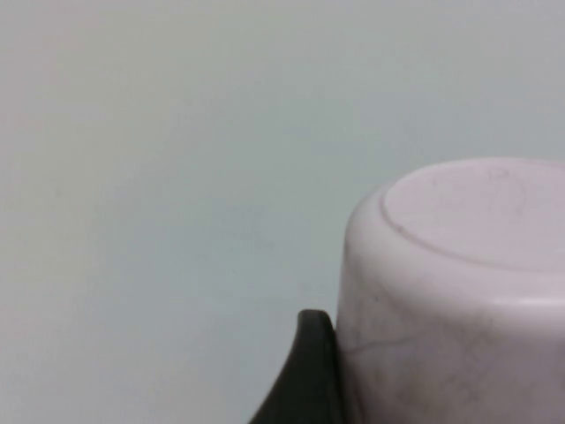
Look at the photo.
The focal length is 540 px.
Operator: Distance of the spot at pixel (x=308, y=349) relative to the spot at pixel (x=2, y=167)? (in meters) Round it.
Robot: 0.47
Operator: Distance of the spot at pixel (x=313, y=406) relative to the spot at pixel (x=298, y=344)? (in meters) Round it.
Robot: 0.02
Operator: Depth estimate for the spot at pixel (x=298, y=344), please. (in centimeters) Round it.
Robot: 10
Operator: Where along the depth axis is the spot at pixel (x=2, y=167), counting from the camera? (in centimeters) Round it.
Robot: 48
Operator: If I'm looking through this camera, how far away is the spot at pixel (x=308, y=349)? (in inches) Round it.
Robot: 4
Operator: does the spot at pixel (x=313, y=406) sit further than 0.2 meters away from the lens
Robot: Nope.
